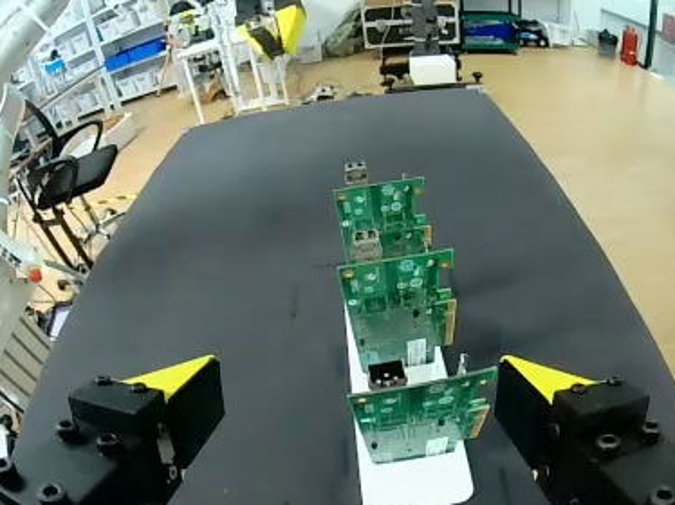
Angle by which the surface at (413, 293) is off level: 89°
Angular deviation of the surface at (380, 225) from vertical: 2°
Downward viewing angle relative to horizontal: 42°
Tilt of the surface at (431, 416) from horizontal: 89°
